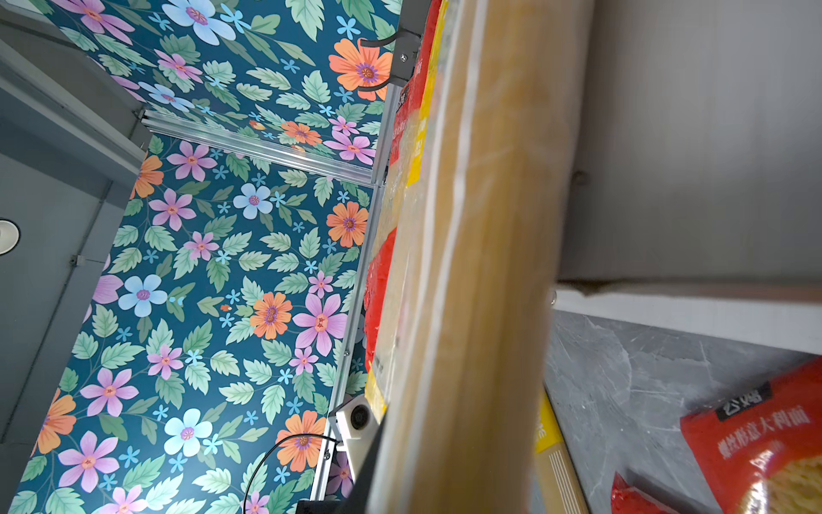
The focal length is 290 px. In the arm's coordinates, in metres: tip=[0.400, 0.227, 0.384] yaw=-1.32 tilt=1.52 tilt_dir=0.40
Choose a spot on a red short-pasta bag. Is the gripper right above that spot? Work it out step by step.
Red short-pasta bag: pixel (754, 441)
Spot straight below the gripper: right of the image
Offset right in the image ≈ -0.067 m
Offset up in the image ≈ 0.051 m
Image right, in the arm's axes = (cos(yaw), sin(yaw)) = (cos(-1.32), sin(-1.32)) = (0.248, -0.969)
Image up, in the arm's axes = (-sin(yaw), cos(yaw)) = (0.969, 0.248)
Move = offset right · image right + offset up · image up = -0.067 · (0.248, -0.969) + 0.051 · (0.969, 0.248) = (0.033, 0.078) m
Goal = tip + move = (0.400, 0.227) + (0.033, 0.078) = (0.433, 0.305) m
Length of the move = √(0.033² + 0.078²) = 0.085 m
Lined up (within 0.02 m)? 0.085 ≥ 0.02, so no
